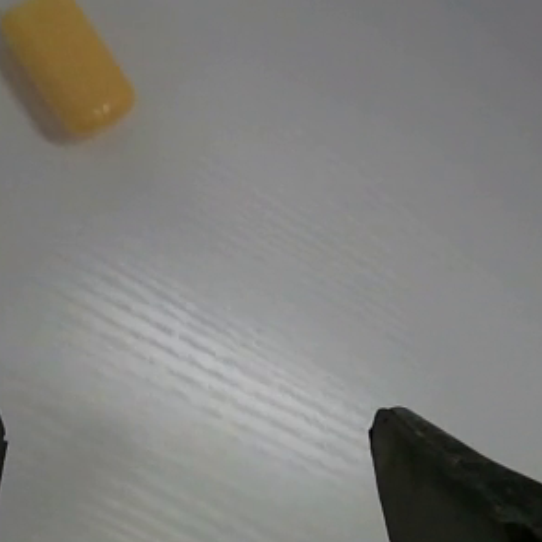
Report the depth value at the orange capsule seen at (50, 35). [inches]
Around 7.9 in.
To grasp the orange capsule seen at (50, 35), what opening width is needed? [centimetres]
I'd put it at 2.4 cm.
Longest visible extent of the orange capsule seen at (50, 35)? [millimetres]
39 mm.
